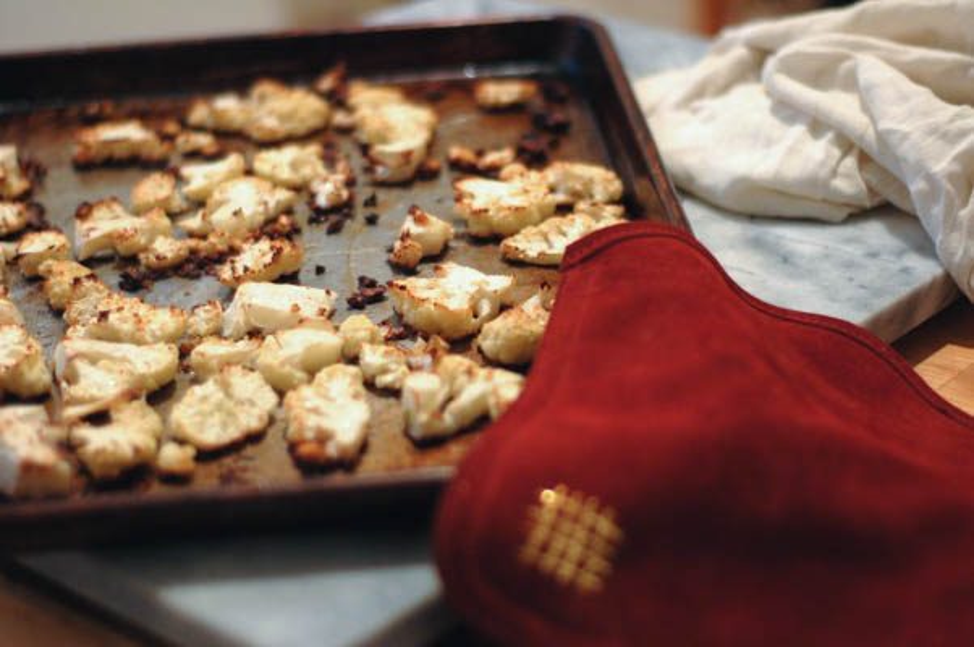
<question>the depth at the roasted cauliflower floret at (x=262, y=112)?
(A) 1.505 metres (B) 2.989 metres (C) 0.758 metres (D) 0.382 metres</question>
<answer>C</answer>
<question>Camera-to-surface at (x=859, y=489) range?
(A) 0.506 metres (B) 0.341 metres (C) 0.230 metres (D) 0.750 metres</question>
<answer>A</answer>
<question>The gold studded patch at (x=571, y=539) and the roasted cauliflower floret at (x=262, y=112): distance?
(A) 0.191 metres (B) 0.108 metres (C) 0.340 metres</question>
<answer>C</answer>
<question>Say the depth of the gold studded patch at (x=571, y=539).
(A) 0.493 metres (B) 0.747 metres</question>
<answer>A</answer>
